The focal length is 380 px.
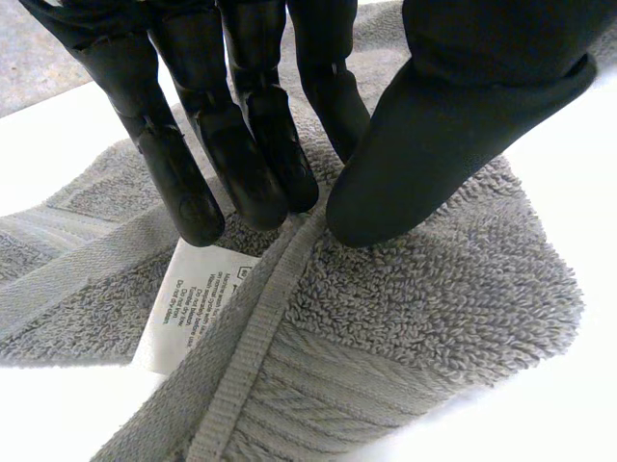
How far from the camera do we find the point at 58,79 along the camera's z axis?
1.823 feet

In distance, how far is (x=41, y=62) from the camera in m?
0.536

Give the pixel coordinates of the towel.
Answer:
(435,288)

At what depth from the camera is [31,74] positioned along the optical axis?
53.4 centimetres

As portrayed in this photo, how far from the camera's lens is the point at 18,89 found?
20.87 inches

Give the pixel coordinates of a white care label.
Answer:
(193, 307)
